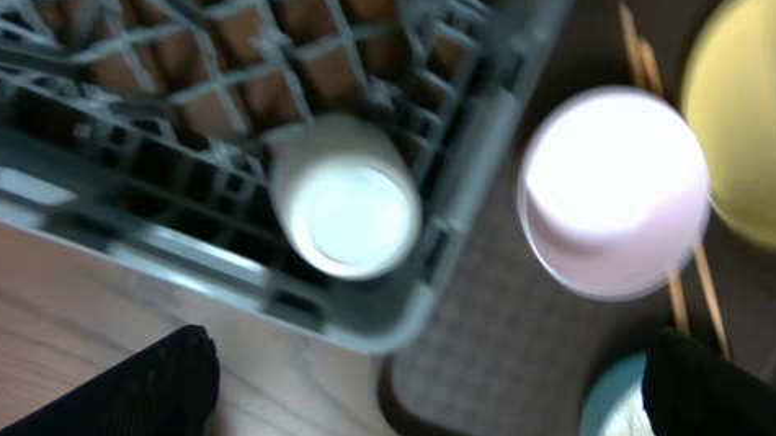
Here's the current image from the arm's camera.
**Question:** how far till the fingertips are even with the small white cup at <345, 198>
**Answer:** 5.0 inches

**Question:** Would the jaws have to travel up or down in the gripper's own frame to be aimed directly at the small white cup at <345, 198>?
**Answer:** down

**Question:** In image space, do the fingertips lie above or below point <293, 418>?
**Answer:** above

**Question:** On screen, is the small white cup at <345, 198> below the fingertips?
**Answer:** no

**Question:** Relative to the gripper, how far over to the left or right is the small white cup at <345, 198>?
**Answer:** 1.3 inches to the left

